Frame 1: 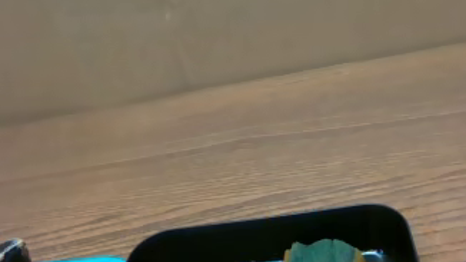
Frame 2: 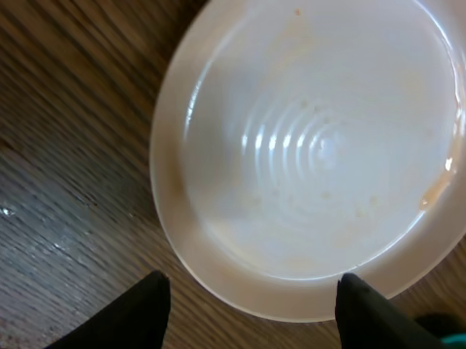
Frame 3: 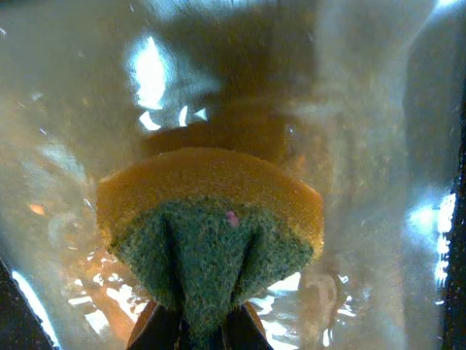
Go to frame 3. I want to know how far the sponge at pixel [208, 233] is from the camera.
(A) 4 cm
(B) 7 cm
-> B
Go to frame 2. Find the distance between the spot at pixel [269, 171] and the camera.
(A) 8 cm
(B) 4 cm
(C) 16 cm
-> C
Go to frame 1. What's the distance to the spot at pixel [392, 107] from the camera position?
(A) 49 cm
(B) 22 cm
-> A
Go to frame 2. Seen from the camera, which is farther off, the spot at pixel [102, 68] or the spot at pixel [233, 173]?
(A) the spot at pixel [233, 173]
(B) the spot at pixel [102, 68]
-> A
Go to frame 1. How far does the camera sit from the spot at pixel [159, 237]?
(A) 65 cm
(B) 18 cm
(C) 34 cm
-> C
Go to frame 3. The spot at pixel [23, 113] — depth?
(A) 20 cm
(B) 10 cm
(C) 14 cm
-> B
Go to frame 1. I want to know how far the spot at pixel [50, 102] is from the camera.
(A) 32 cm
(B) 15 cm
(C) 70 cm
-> C
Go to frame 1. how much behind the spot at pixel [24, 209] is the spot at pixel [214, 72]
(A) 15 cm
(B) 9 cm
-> A
